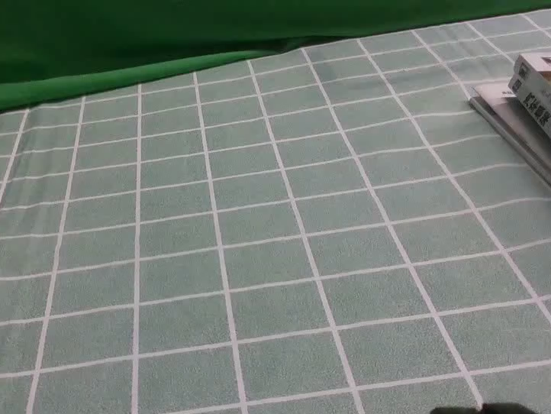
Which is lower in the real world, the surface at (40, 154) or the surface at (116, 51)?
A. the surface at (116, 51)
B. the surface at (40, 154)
B.
